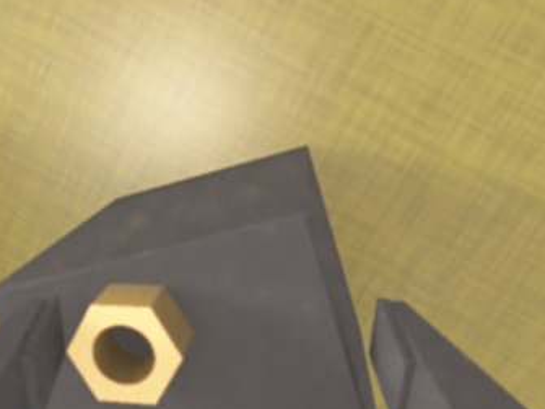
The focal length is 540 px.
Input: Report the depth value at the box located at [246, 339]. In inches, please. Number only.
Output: 4.3
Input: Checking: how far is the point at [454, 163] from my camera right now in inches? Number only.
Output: 7.1
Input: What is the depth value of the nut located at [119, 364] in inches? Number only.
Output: 4.2
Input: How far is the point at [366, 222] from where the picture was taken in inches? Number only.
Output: 7.3
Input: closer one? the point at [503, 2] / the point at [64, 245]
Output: point at [64, 245]
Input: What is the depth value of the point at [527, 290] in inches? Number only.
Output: 7.4
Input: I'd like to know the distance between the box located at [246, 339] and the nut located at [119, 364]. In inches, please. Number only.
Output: 1.0
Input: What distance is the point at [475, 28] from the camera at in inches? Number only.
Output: 6.6
